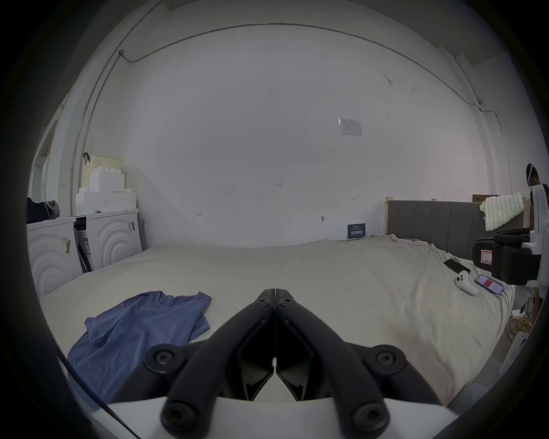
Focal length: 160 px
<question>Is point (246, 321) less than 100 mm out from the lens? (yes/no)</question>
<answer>yes</answer>
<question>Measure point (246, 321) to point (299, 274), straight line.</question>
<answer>around 632 mm</answer>
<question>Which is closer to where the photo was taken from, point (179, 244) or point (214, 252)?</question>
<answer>point (214, 252)</answer>
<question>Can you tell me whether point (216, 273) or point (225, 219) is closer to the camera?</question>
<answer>point (216, 273)</answer>
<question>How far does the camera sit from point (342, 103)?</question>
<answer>around 1138 mm</answer>
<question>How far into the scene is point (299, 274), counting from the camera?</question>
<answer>around 665 mm</answer>
